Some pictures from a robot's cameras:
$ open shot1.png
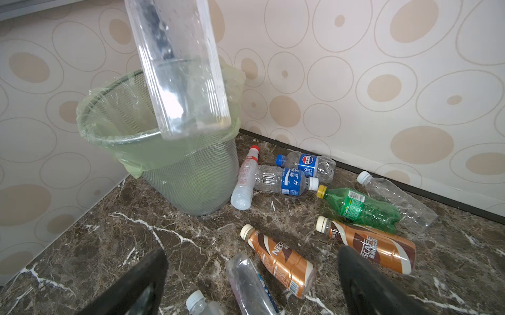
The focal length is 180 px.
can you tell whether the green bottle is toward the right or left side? right
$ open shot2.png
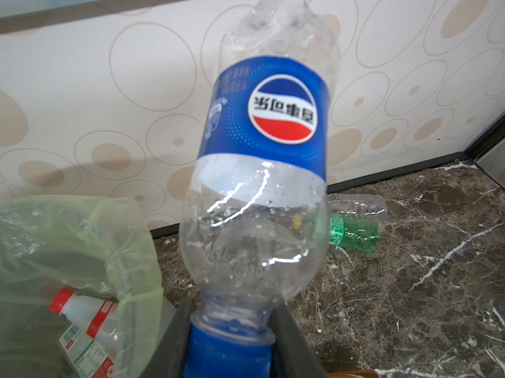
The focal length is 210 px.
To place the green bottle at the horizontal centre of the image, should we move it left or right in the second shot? left
